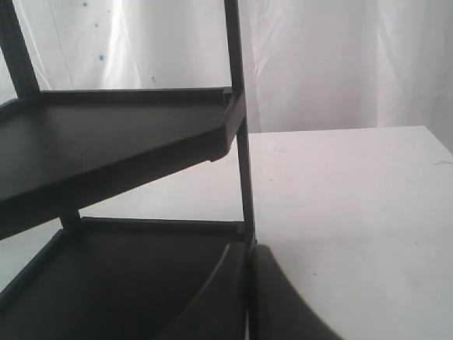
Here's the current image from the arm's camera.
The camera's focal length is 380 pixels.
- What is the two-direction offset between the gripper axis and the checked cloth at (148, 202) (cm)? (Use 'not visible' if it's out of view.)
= not visible
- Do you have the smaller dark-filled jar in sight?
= nope
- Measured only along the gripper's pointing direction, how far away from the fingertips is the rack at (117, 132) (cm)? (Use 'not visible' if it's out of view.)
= 16.4
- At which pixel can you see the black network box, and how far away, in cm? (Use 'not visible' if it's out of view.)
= not visible
